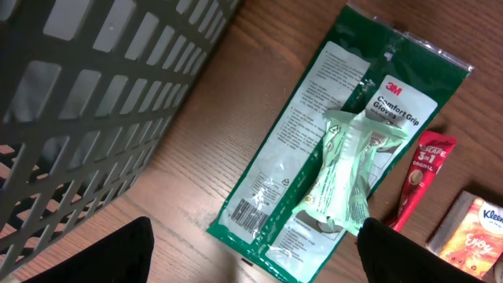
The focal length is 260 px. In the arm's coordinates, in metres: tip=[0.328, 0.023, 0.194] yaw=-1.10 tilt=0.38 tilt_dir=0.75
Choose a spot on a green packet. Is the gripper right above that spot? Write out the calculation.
Green packet: at (334, 203)
Spot straight below the gripper: (271, 156)
Error right in the picture ≈ 0.063 m
Error up in the picture ≈ -0.039 m
Picture right, in the arm's axes = (cos(yaw), sin(yaw)) = (cos(-1.10), sin(-1.10)) = (0.454, -0.891)
Picture up, in the arm's axes = (-sin(yaw), cos(yaw)) = (0.891, 0.454)
Move = error right × picture right + error up × picture up = 0.063 × (0.454, -0.891) + (-0.039) × (0.891, 0.454) = (-0.006, -0.074) m
New position = tip + move = (0.328, 0.023) + (-0.006, -0.074) = (0.322, -0.051) m
Length of the move = √((-0.006)² + (-0.074)²) = 0.074 m
Lined up (within 0.02 m)? 0.074 ≥ 0.02, so no
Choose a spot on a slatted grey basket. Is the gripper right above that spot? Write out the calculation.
Slatted grey basket: at (104, 57)
Spot straight below the gripper: (271, 156)
Error right in the picture ≈ -0.069 m
Error up in the picture ≈ 0.069 m
Picture right, in the arm's axes = (cos(yaw), sin(yaw)) = (cos(-1.10), sin(-1.10)) = (0.454, -0.891)
Picture up, in the arm's axes = (-sin(yaw), cos(yaw)) = (0.891, 0.454)
Move = error right × picture right + error up × picture up = -0.069 × (0.454, -0.891) + 0.069 × (0.891, 0.454) = (0.030, 0.093) m
New position = tip + move = (0.328, 0.023) + (0.030, 0.093) = (0.358, 0.116) m
Length of the move = √(0.030² + 0.093²) = 0.098 m
Lined up (within 0.02 m)? 0.098 ≥ 0.02, so no
